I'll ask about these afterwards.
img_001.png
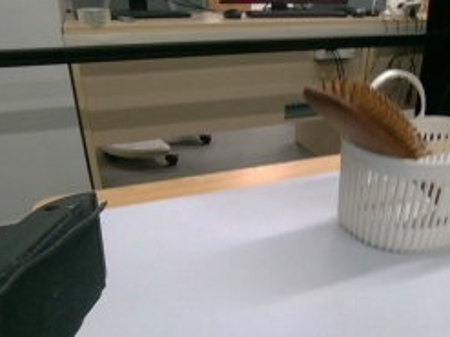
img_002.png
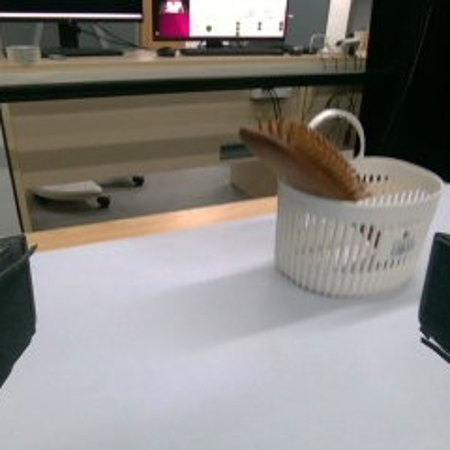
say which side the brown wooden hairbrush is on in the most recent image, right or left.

Right.

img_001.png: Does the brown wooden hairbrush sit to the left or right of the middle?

Right.

